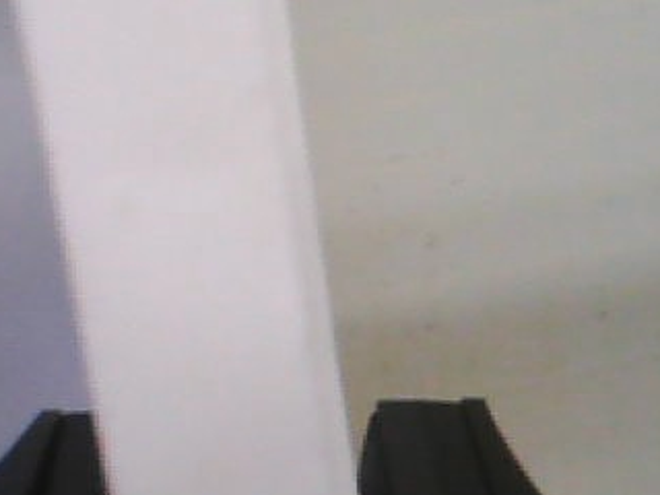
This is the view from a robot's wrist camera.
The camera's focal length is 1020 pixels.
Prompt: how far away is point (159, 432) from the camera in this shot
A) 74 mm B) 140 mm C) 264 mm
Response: A)

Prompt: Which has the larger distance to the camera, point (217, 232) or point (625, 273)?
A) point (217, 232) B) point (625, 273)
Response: B)

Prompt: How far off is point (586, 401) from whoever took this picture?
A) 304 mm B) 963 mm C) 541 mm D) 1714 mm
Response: A)

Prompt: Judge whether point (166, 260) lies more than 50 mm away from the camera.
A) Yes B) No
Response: A)

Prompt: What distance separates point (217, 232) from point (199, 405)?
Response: 13 mm.

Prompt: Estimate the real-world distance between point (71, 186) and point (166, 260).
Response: 9 mm.

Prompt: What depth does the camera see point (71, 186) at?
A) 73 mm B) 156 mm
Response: A)

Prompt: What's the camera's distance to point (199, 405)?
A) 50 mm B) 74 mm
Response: B)

